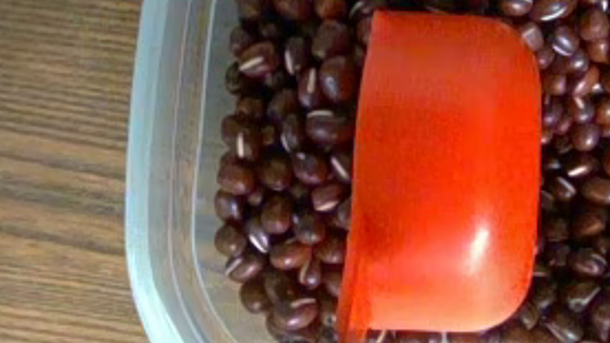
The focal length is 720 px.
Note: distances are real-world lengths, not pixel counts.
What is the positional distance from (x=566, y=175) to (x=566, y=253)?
0.017m

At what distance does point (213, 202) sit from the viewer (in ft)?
0.442

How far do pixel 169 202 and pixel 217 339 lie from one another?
0.025 meters

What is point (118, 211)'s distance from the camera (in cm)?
19.7

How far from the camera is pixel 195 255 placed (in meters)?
0.128

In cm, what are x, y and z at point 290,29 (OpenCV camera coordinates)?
(-0.2, -2.6, 13.3)

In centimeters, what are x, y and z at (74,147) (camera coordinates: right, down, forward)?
(-6.1, -0.7, 19.5)

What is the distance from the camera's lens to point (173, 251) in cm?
12.3

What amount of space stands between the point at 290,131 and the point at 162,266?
3.3cm

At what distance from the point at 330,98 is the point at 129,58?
8.1 cm

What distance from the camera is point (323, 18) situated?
131mm

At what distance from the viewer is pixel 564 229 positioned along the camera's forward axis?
0.482ft

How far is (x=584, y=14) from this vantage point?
0.441 feet

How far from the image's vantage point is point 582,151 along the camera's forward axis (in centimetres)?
14.2

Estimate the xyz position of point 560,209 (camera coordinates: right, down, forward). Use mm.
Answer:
(53, 8, 147)

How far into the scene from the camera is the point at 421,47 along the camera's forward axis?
11.0 centimetres

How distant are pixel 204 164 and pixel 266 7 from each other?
1.22 inches

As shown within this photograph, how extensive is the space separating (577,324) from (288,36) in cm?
8.5
